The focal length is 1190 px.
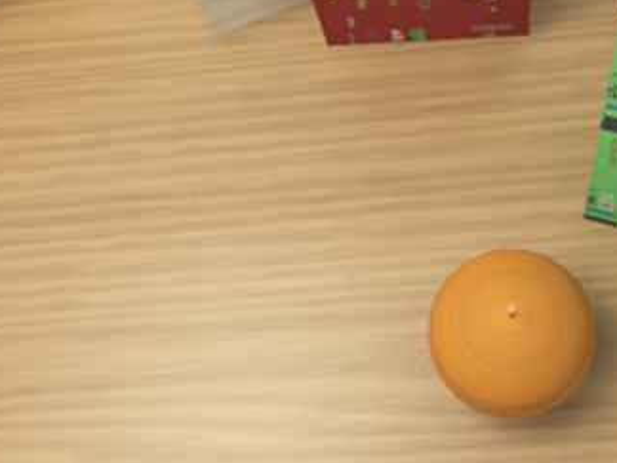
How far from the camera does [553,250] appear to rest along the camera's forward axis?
511 millimetres

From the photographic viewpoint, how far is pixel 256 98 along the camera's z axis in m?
0.554

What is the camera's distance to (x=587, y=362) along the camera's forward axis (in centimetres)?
45.7

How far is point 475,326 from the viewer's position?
1.468ft
